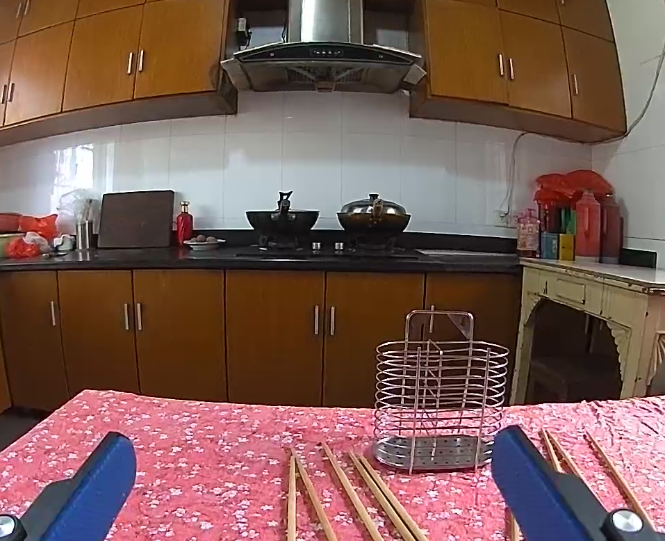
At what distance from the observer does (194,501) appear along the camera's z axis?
336mm

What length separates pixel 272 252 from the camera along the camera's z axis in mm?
1687

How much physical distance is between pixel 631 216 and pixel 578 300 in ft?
3.569

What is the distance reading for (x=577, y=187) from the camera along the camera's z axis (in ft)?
6.189

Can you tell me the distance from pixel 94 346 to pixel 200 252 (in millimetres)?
597

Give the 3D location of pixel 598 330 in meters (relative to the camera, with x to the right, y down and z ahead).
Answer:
(1.143, 0.230, 1.572)

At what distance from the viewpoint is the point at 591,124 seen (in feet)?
5.706

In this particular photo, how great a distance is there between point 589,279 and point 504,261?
0.601m

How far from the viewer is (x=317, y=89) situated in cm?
196.6

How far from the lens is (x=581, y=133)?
1909mm

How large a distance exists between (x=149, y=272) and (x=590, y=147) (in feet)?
7.790

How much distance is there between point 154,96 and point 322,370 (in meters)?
1.365

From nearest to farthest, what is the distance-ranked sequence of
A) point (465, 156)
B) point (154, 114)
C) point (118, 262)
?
point (118, 262) < point (154, 114) < point (465, 156)

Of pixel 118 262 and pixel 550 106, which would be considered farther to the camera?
pixel 550 106

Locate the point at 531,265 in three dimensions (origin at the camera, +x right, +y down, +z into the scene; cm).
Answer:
(72.8, -3.1, 145.8)

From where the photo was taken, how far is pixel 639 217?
1.706m

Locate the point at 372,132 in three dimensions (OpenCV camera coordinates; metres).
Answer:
(0.199, -0.688, 2.060)

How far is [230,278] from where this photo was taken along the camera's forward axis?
153.9cm

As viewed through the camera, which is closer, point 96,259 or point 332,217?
point 96,259

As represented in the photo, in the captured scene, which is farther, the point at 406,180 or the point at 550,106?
the point at 406,180

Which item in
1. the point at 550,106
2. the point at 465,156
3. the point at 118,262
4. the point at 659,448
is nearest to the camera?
the point at 659,448

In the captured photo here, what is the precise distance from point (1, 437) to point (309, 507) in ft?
5.667

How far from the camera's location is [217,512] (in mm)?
325
